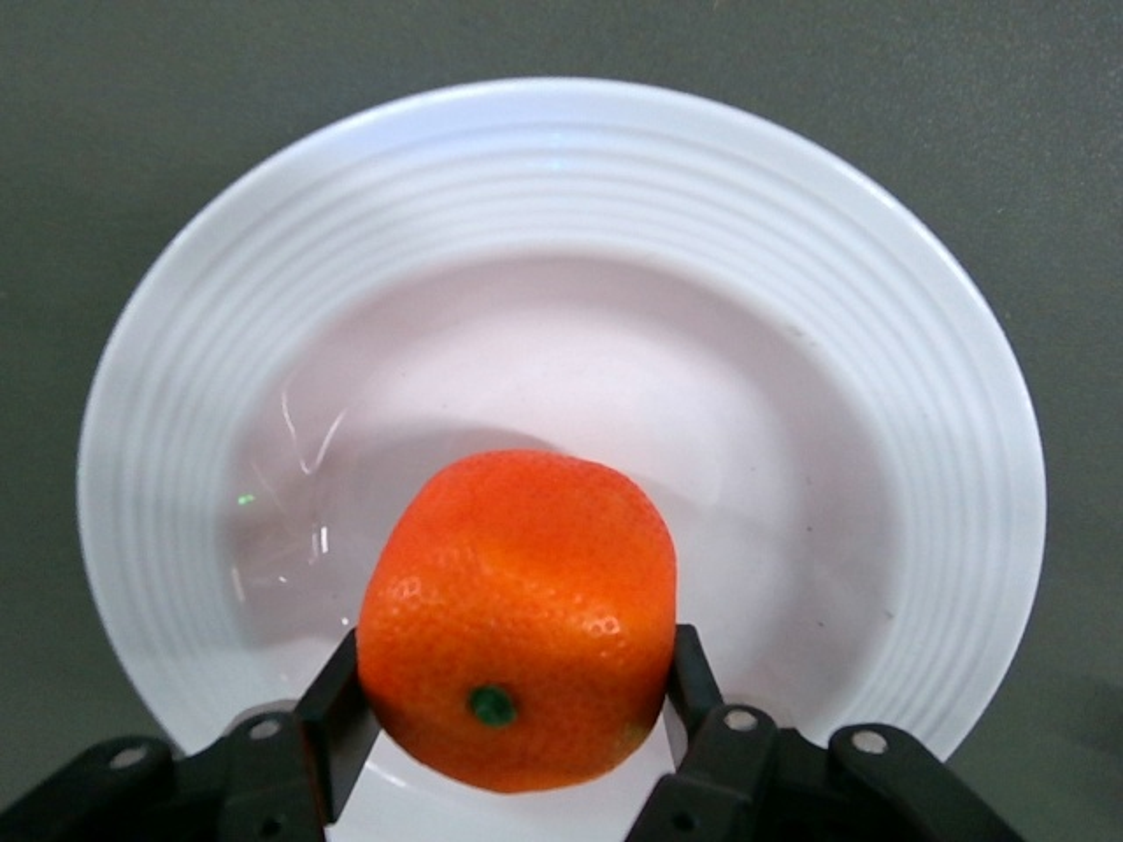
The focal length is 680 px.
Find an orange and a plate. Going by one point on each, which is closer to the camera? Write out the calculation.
Orange: at (516, 632), depth ≈ 11.8 cm
Plate: at (625, 276), depth ≈ 14.7 cm
Depths: 11.8 < 14.7
Closer: orange
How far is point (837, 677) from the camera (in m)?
0.176
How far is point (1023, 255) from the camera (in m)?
0.159
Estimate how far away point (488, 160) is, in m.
0.130
